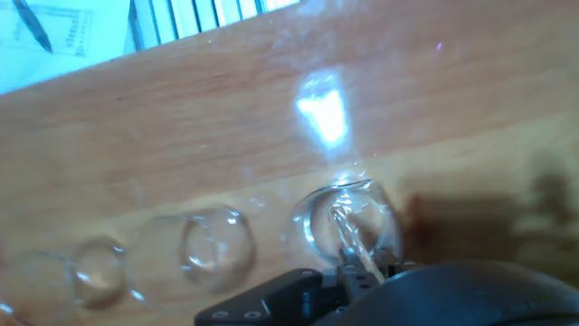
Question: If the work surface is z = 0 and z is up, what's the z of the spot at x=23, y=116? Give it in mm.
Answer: Its height is 0 millimeters.

